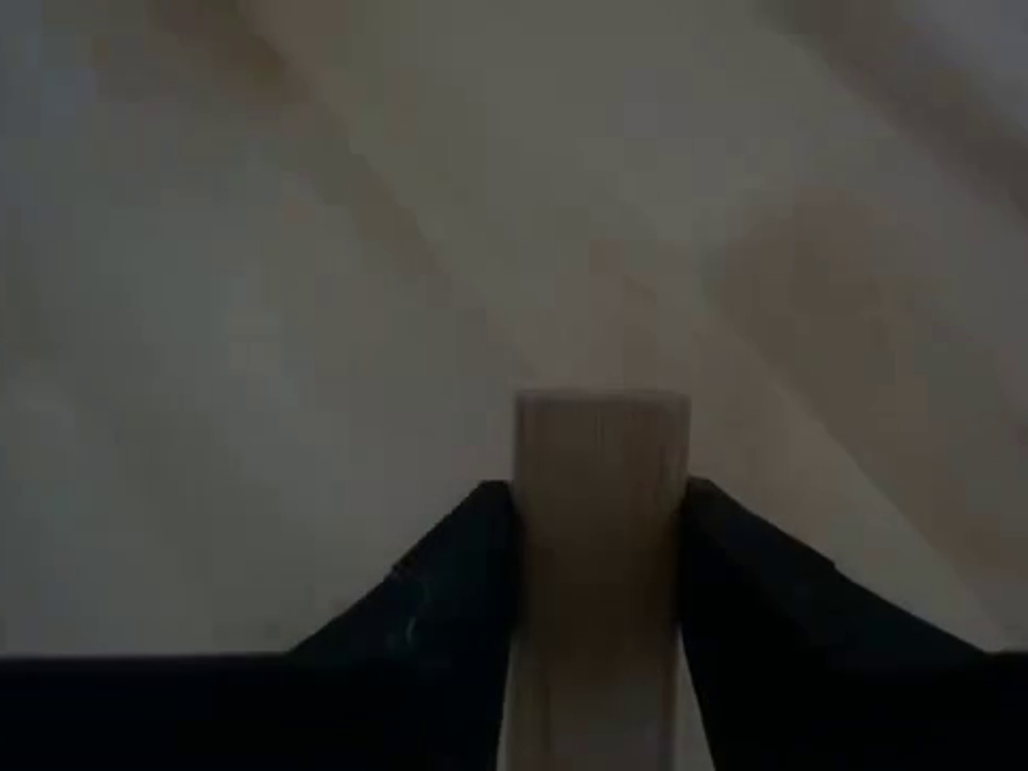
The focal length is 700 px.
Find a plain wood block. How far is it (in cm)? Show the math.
Pixel: (600, 538)
Endpoints: (525, 579), (672, 582)
Size in pixels = sqrt((672 - 525)**2 + (582 - 579)**2) = 147 px
Actual size ~ 2.0 cm
Distance from the camera = focal length * actual size / size in pixels = 700 * 2.0 / 147 = 9.5 cm
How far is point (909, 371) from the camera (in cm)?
16.1
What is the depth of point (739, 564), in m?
0.07
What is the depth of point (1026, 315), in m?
0.16
